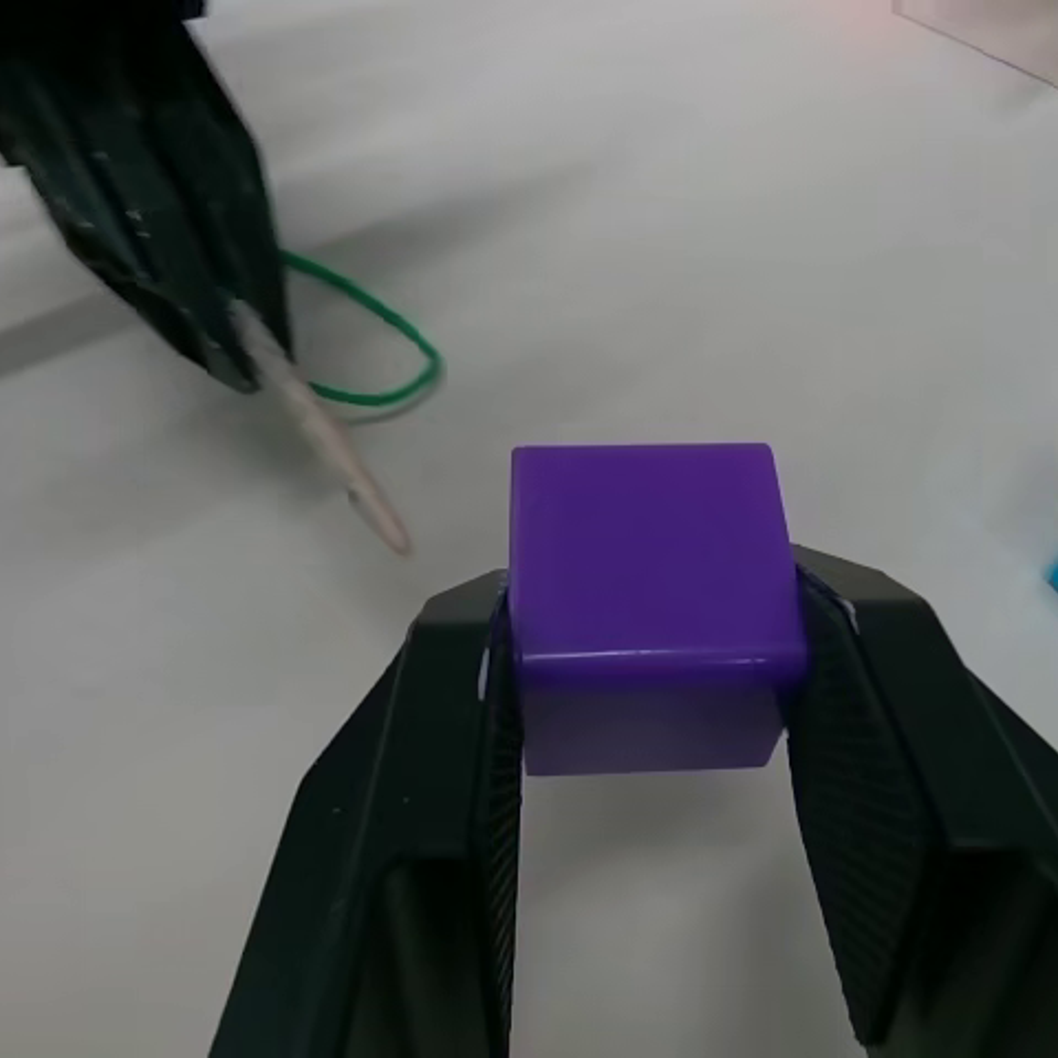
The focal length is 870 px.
Q1. Hey, how wide's the purple cube? I need it in cm.
A1. approximately 2.8 centimetres

Q2. What depth does the camera see the purple cube at? I need it in cm.
A2. approximately 8.4 centimetres

